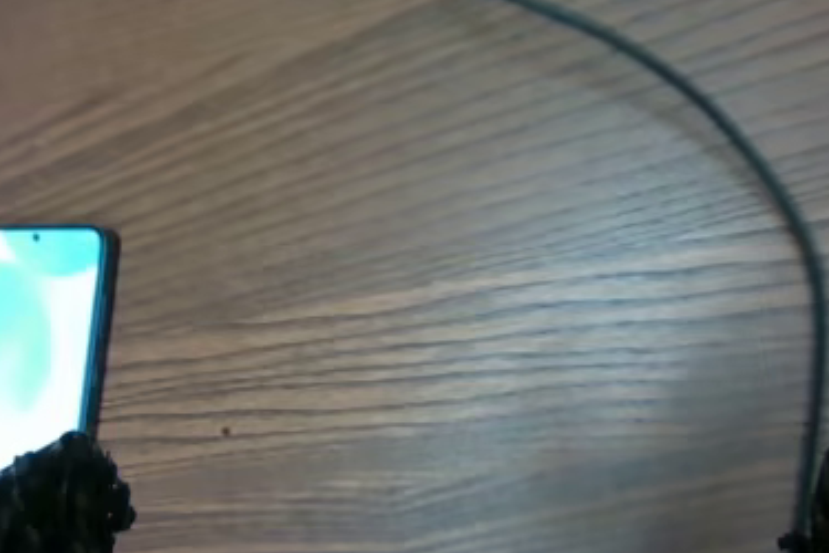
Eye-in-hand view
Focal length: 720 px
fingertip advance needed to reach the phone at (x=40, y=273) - 20.3 centimetres
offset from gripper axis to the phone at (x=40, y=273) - 19.1 centimetres left, 8.3 centimetres down
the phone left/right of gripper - Left
